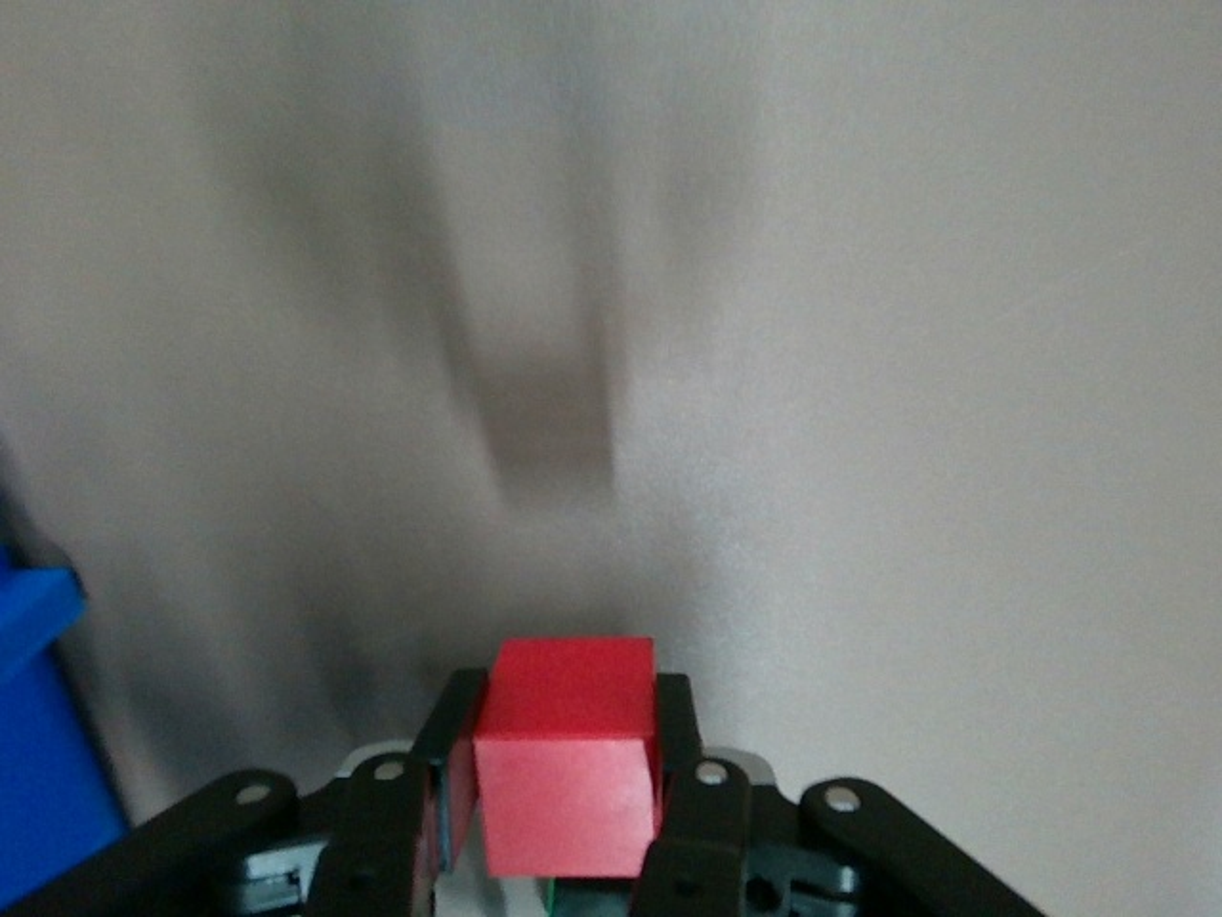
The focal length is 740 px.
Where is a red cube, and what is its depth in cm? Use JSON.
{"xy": [564, 757], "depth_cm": 13.6}
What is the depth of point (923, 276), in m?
0.20
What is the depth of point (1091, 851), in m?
0.28
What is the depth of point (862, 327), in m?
0.21
